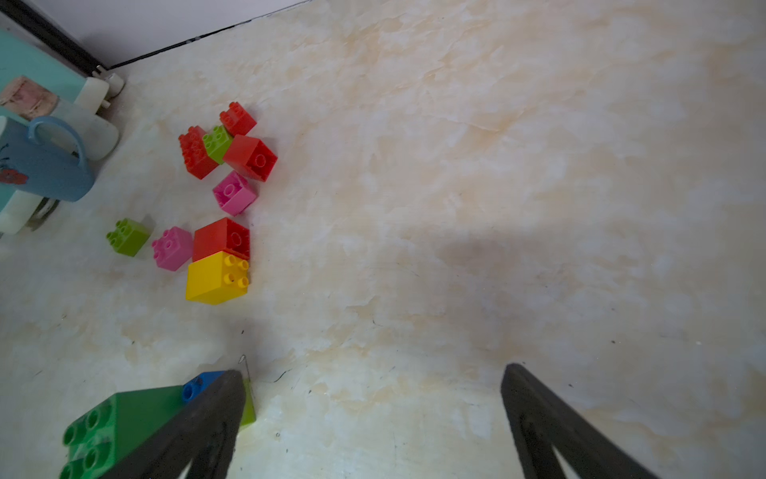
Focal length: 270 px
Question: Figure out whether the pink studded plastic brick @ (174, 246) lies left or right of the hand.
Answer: Left!

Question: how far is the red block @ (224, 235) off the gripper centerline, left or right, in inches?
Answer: Should be 5.5 in left.

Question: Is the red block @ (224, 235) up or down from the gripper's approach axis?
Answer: To aim directly at the red block @ (224, 235), the end effector must shift, in its own frame, down.

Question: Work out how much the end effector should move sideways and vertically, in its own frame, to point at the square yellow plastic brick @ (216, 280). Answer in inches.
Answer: In the tool frame, pointing the fingers straight at the square yellow plastic brick @ (216, 280) calls for a shift of 5.4 in left and 2.1 in down.

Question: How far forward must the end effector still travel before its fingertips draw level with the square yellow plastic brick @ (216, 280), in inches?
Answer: Still 5.0 in.

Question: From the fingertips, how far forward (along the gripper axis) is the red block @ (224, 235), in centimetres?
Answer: Estimated 16.0 cm.

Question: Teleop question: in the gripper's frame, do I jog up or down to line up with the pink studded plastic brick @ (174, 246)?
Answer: In the gripper frame, pointing straight at the pink studded plastic brick @ (174, 246) requires the gripper to move down.

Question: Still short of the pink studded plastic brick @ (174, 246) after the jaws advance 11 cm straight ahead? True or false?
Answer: True

